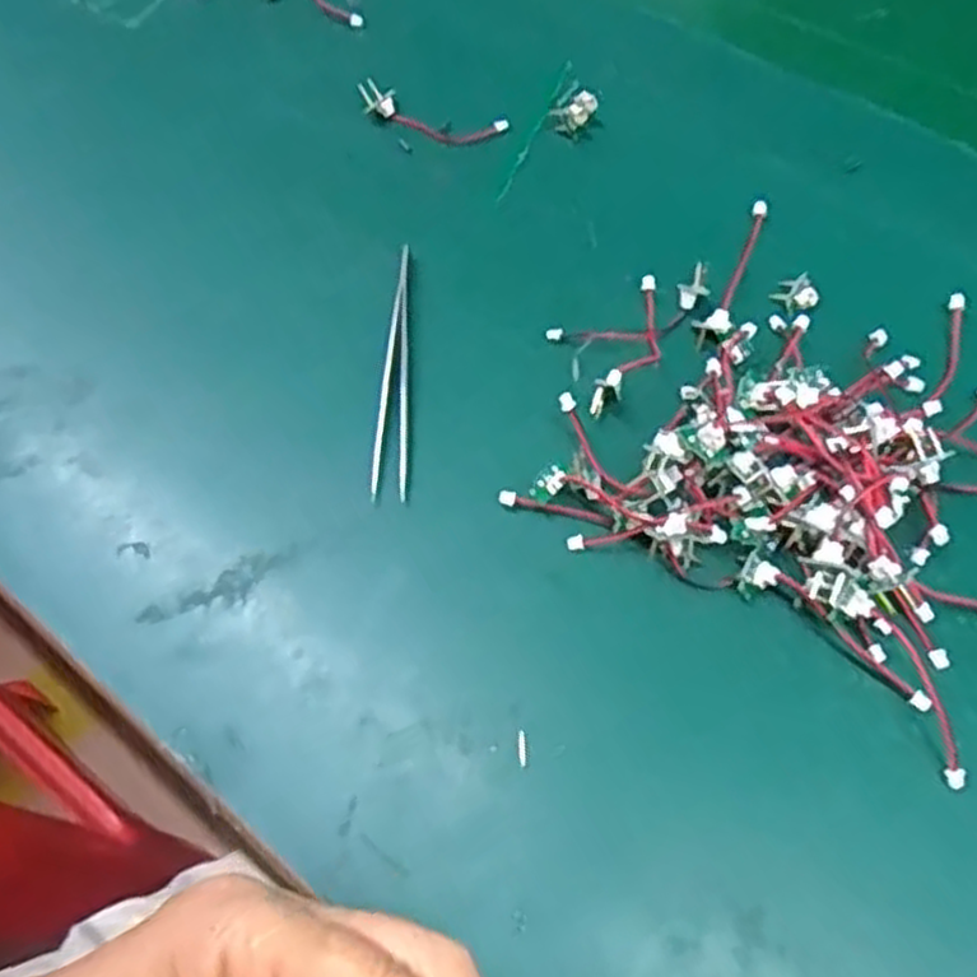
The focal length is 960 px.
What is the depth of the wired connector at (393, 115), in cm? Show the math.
Opposite edges: (356, 88), (507, 134)
True span across the view: about 6.5 cm
Span in pixels = sqrt((507 - 356)^2 + (134 - 88)^2) = 158 px
Depth = focal length * true span / span in pixels = 960 * 6.5 / 158 = 39.5 cm
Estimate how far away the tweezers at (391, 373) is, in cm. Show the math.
Opposite edges: (405, 244), (402, 502)
True span across the view: about 9.0 cm
Span in pixels = sqrt((405 - 402)^2 + (502 - 244)^2) = 258 px
Depth = focal length * true span / span in pixels = 960 * 9.0 / 258 = 33.5 cm
